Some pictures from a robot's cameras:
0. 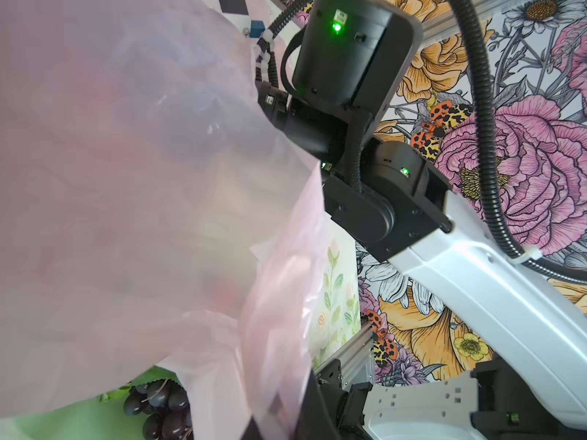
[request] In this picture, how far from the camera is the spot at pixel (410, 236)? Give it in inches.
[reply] 7.0
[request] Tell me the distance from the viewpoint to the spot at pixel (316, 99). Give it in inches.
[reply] 6.0
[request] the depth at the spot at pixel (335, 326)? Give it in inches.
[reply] 23.4
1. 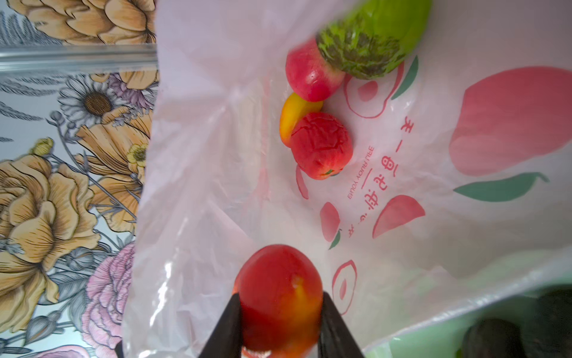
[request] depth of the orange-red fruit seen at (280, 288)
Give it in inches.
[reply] 3.2
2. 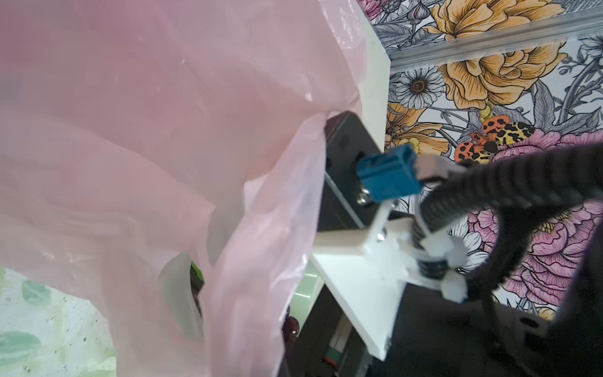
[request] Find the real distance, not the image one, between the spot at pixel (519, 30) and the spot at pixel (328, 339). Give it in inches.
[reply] 34.4
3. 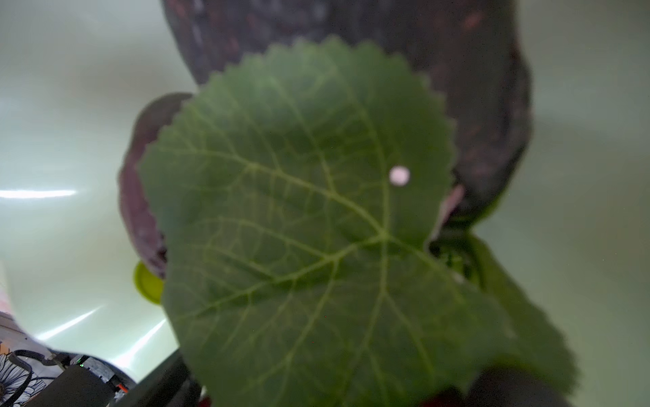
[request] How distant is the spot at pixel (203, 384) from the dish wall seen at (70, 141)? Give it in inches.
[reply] 3.8
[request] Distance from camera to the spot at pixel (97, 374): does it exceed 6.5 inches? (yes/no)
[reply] Yes
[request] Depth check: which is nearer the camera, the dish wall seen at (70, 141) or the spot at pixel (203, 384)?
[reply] spot at pixel (203, 384)
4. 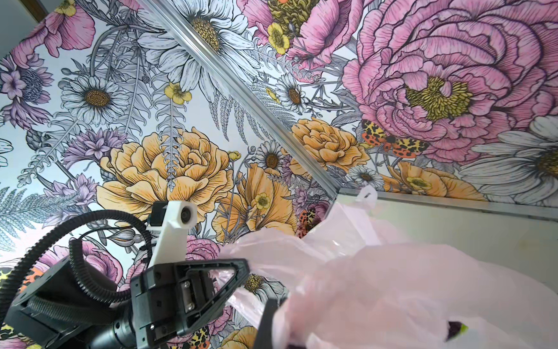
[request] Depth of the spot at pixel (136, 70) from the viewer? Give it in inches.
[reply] 23.2
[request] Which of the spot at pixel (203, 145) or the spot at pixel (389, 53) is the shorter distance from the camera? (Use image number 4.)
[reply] spot at pixel (389, 53)
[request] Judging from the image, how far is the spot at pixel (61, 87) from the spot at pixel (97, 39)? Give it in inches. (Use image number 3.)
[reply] 1.0
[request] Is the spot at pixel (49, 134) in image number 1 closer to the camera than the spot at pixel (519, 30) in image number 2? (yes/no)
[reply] Yes
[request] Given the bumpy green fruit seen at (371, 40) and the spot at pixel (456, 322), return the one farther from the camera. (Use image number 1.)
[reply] spot at pixel (456, 322)
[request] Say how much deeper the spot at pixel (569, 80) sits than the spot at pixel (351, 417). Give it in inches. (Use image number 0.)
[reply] 3.7
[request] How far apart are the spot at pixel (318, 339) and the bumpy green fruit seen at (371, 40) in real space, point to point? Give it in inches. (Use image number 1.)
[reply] 6.4
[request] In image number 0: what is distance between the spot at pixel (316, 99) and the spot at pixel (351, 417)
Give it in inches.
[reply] 17.8
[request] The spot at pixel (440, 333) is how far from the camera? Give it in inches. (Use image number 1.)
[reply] 7.2
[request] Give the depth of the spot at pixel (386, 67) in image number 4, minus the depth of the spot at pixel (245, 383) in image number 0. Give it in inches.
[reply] 13.1
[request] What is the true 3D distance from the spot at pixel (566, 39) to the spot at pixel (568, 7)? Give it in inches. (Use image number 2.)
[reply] 2.6
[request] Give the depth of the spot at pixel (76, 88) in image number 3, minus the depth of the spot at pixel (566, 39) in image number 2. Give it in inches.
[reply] -25.3
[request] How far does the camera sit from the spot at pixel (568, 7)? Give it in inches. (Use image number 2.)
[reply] 26.8
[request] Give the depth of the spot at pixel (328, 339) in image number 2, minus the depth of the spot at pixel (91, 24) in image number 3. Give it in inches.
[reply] 2.8
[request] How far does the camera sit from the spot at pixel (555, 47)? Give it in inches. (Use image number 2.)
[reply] 28.5
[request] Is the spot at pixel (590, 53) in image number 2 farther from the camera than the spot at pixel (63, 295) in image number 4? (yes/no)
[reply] Yes
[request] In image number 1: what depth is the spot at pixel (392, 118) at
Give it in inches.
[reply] 7.4
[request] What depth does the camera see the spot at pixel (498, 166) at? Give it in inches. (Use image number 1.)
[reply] 4.5
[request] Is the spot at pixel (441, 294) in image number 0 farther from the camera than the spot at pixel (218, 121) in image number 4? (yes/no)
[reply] No
